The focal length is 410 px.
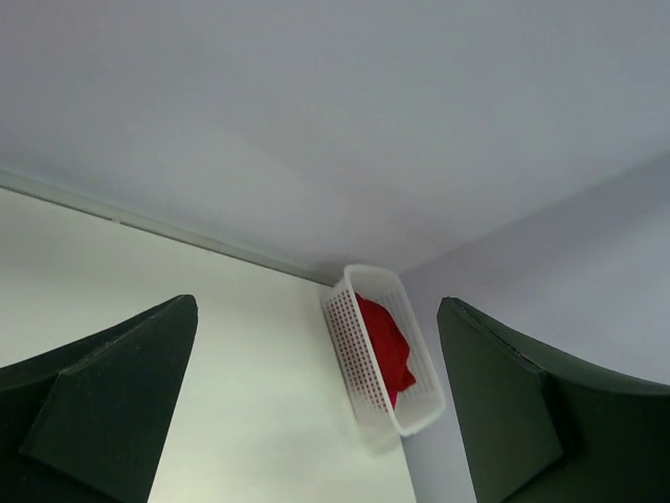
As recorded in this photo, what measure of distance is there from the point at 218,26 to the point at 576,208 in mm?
798

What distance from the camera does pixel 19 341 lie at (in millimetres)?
427

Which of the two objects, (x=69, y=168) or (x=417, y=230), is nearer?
(x=69, y=168)

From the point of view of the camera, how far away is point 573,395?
0.217 feet

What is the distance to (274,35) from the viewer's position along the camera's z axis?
0.418 m

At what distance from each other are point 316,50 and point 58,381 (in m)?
0.447

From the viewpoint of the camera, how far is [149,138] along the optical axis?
0.504 m

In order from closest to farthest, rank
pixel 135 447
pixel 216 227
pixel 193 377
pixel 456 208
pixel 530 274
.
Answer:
pixel 135 447 < pixel 193 377 < pixel 216 227 < pixel 456 208 < pixel 530 274

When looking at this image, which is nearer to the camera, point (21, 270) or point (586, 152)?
point (21, 270)

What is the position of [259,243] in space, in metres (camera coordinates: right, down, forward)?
(-0.136, -0.028, 0.788)

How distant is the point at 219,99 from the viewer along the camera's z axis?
47.5 centimetres

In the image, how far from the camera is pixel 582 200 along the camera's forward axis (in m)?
0.860

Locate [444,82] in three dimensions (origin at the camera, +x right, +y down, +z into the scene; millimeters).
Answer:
(147, -225, 520)

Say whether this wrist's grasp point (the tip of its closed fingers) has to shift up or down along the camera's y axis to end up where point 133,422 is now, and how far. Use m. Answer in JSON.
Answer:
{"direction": "down", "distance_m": 0.025}

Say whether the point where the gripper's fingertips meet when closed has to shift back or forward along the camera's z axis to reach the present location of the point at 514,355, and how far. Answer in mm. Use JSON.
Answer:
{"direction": "back", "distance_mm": 60}

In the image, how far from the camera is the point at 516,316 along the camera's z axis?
0.891 metres

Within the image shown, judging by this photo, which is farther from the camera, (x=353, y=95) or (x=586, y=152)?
(x=586, y=152)

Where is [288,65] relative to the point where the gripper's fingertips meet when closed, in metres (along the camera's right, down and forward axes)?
(-0.041, -0.232, 0.305)

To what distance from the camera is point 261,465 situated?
23.48 inches

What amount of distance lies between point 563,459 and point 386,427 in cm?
74.1

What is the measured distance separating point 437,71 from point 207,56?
272 millimetres

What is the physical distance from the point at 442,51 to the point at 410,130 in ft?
0.419

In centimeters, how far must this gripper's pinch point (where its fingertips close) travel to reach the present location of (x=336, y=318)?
71.6

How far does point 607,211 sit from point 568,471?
3.067 ft

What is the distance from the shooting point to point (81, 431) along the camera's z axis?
0.082 metres

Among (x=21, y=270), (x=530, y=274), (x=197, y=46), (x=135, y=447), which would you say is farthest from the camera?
(x=530, y=274)

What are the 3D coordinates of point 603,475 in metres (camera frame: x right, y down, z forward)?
(0.042, 0.033, 0.062)
